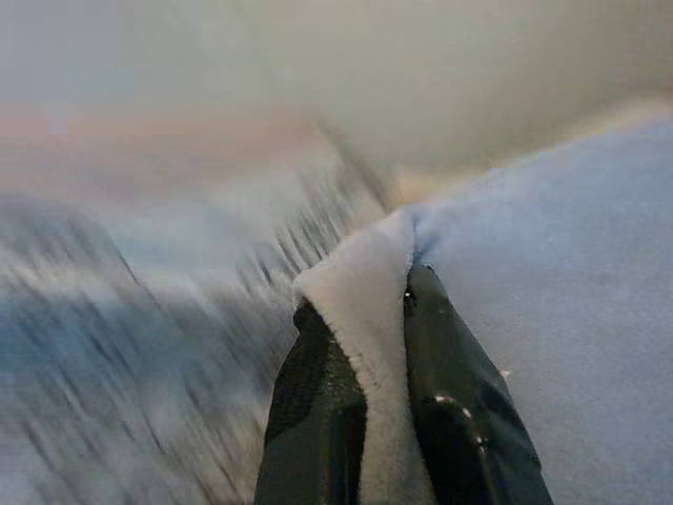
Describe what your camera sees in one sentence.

My dark gripper is pinching a piece of pale bluish-grey fabric, with a blurry, streaky grey and blue furry-looking surface on the left and a plain, out-of-focus background above.

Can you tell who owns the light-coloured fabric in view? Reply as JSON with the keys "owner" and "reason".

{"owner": null, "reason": "The photo can't show who owns the fabric."}

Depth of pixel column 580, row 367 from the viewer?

8.1 centimeters

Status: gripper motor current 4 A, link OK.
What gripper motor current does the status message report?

4 A

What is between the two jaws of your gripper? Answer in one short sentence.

A fold of pale, soft fabric is between the two jaws.

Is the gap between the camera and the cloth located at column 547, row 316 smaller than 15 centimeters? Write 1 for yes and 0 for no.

1

